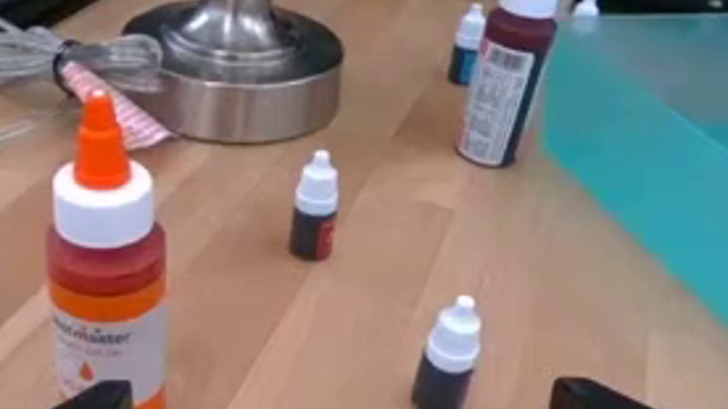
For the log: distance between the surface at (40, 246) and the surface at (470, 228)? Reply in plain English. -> Roughly 20.0 centimeters in a straight line.
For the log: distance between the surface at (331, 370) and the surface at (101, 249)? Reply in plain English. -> Roughly 12.1 centimeters in a straight line.
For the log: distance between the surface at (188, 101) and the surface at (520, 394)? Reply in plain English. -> Roughly 22.8 centimeters in a straight line.
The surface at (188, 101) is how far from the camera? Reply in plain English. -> Close to 44.3 centimeters.
